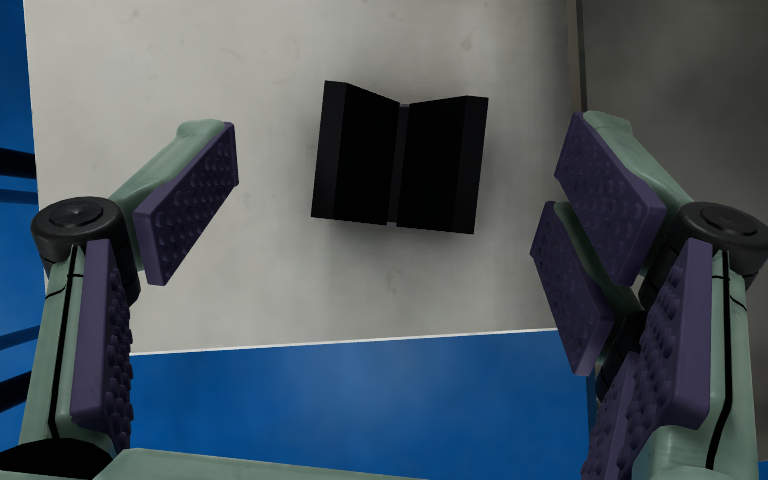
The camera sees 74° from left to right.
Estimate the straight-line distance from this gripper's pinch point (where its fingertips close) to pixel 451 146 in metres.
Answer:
0.067

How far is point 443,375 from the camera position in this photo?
117.8 centimetres

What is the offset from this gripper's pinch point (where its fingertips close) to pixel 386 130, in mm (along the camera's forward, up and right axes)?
(72, 31, -1)

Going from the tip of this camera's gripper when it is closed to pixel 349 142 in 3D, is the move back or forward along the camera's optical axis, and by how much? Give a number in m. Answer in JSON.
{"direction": "forward", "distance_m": 0.058}

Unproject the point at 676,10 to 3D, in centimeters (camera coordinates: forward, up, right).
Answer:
(17.7, 8.0, 10.2)

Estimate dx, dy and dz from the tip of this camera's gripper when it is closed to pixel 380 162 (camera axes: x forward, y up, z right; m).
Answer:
(0.071, 0.018, -0.003)

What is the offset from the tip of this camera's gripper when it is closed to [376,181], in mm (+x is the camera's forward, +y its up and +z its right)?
(70, 11, -5)

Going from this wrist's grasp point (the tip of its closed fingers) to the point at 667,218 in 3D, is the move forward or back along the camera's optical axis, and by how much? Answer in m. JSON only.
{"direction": "back", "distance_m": 0.036}

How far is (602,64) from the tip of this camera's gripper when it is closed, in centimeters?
10.1

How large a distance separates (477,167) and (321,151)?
0.057 m

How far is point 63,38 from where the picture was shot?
0.230 meters

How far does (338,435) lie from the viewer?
118.3 centimetres

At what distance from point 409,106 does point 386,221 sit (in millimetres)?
48

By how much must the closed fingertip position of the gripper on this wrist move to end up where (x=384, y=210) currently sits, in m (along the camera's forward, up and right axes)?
(0.075, -0.001, -0.002)

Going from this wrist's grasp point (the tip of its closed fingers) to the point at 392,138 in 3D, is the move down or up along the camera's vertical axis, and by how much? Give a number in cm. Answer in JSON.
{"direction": "up", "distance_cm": 2.8}

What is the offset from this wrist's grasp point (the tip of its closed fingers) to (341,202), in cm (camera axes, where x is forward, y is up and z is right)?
(5.8, 0.1, -1.8)

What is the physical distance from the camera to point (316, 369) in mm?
1179

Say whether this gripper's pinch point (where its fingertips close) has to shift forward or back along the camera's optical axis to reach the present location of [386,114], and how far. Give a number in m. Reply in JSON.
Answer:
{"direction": "forward", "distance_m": 0.071}

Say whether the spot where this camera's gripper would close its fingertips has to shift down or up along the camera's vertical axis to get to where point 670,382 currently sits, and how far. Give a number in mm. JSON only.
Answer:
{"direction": "down", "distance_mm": 28}

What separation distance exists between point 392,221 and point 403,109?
0.046 meters
